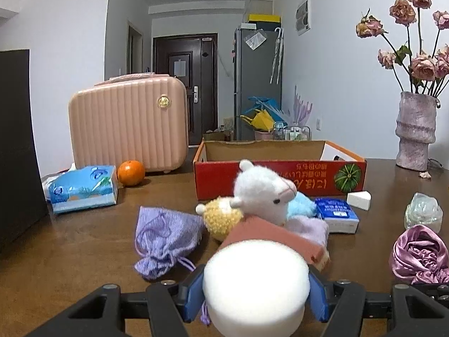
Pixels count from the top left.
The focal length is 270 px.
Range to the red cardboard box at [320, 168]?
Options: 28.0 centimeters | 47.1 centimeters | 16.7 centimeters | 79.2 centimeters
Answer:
47.1 centimeters
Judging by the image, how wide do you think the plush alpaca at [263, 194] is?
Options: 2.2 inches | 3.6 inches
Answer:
2.2 inches
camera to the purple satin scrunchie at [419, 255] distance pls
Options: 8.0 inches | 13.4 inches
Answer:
8.0 inches
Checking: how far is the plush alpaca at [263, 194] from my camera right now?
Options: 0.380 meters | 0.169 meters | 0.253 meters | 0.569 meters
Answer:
0.253 meters
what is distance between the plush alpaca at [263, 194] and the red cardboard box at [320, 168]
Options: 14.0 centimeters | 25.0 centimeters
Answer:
25.0 centimeters
